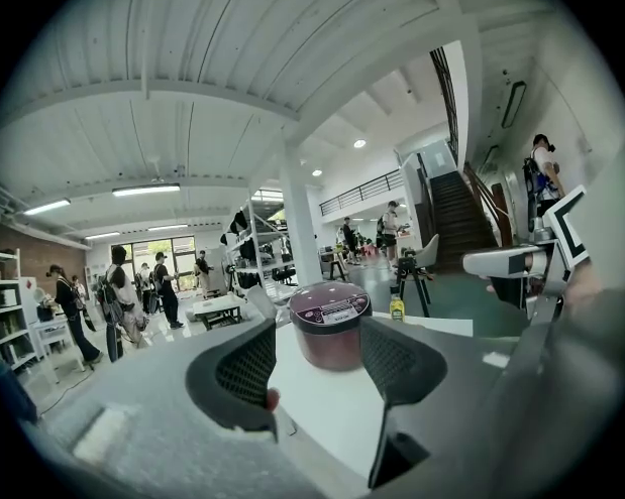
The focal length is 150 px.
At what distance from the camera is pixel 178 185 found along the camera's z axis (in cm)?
189.7

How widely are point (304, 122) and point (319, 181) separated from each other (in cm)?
522.1

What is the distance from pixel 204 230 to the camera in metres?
4.372

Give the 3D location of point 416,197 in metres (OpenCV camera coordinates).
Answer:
(2.033, -1.017, 2.534)

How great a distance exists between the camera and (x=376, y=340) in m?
0.071

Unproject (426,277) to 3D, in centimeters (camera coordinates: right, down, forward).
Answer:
(106.7, 27.3, 122.1)

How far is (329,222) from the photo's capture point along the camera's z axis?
643.8 cm

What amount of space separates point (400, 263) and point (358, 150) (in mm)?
6225

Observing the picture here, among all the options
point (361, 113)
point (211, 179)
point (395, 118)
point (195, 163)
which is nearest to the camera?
point (195, 163)

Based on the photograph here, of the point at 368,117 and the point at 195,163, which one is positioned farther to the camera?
the point at 368,117

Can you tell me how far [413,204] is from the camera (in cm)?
235.9

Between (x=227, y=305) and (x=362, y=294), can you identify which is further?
(x=227, y=305)

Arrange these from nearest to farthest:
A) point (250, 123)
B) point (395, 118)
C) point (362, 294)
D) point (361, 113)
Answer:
point (362, 294), point (250, 123), point (361, 113), point (395, 118)

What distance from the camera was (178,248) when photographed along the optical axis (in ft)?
13.391

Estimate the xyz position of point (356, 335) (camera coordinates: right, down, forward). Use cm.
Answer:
(11.3, 22.1, 35.4)

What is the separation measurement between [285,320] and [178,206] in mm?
4055

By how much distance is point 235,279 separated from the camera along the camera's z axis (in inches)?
101.54

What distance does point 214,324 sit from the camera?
191.4 cm

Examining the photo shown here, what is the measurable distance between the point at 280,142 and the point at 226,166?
1243 millimetres

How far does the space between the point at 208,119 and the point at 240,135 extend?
0.519 m

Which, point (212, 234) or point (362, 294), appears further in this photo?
point (212, 234)

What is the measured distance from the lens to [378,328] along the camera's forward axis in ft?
0.233

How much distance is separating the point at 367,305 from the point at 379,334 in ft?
1.167
